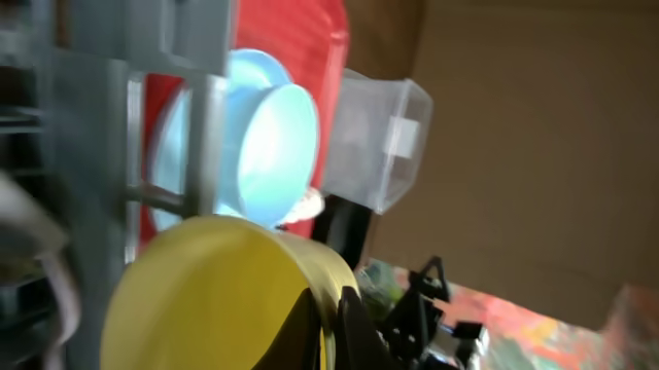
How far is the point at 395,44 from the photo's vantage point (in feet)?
2.135

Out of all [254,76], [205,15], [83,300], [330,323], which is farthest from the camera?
[254,76]

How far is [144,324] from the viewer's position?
12.4cm

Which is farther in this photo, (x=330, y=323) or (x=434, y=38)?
(x=434, y=38)

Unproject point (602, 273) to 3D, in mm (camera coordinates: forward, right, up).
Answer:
(782, 645, -208)

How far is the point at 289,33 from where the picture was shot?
1.046 feet

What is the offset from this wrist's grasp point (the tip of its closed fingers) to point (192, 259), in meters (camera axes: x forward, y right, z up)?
(0.035, -0.053, 0.005)

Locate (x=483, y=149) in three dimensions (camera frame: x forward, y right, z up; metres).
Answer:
(0.824, 0.378, 0.091)

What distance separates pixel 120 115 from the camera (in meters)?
0.128

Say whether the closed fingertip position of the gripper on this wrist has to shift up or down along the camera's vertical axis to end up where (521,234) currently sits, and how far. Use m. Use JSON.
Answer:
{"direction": "down", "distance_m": 0.088}

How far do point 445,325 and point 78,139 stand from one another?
493mm

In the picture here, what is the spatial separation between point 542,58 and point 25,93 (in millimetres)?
879

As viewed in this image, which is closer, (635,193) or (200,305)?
(200,305)

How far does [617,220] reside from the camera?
2.441 ft

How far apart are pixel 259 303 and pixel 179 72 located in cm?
9.6

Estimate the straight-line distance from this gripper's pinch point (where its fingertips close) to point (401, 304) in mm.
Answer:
376

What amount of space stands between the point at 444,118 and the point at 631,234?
490mm

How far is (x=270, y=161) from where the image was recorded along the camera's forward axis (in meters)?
0.304

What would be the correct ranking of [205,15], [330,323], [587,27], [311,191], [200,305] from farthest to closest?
[587,27], [311,191], [200,305], [205,15], [330,323]

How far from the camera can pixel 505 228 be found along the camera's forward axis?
0.844 m

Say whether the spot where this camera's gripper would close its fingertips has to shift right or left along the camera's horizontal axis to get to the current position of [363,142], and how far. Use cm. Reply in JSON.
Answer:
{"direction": "right", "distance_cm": 4.4}

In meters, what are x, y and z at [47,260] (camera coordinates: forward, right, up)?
(0.148, -0.127, -0.033)

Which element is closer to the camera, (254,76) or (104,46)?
(104,46)

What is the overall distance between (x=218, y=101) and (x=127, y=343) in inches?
3.68

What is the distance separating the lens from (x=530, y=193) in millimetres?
802

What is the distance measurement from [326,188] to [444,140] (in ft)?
1.616

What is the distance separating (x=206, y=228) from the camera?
126 mm
